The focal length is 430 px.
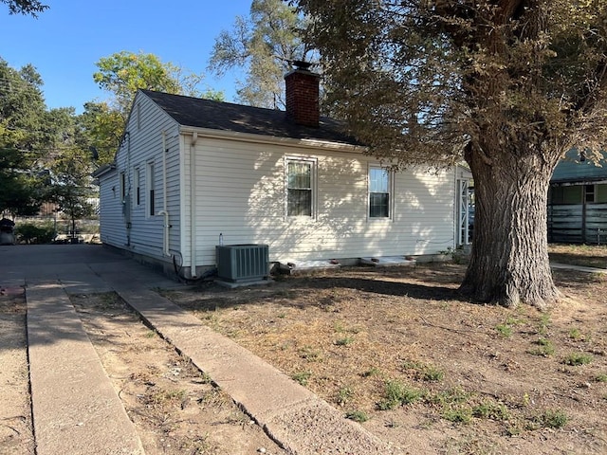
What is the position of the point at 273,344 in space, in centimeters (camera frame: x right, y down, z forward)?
(-34, 132, 486)

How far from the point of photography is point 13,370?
4.07 m

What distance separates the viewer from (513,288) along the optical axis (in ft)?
21.6

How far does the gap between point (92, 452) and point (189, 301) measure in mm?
4617

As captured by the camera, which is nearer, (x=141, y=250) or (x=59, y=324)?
(x=59, y=324)

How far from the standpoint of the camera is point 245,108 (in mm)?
12008

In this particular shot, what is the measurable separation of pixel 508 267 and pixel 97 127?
2853cm

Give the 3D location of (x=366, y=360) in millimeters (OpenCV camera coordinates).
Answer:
(632, 1334, 4316)

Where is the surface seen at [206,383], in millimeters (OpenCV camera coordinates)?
(-856, 1373, 3795)

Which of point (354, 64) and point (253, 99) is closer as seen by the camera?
point (354, 64)

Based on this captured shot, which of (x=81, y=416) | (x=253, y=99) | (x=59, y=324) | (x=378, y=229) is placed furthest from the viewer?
(x=253, y=99)

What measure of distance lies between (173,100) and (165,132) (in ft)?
5.47

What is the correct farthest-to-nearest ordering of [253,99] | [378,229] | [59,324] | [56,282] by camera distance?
[253,99] → [378,229] → [56,282] → [59,324]

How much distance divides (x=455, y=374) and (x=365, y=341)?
47.4 inches

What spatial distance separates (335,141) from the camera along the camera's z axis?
1053cm

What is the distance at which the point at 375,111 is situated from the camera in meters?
6.95

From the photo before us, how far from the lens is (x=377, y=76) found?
6.77 metres

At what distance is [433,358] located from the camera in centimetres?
438

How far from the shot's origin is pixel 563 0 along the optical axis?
17.8ft

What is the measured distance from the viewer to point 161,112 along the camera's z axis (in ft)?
32.5

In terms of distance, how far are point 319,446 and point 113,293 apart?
640 centimetres

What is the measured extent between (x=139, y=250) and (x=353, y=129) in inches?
284
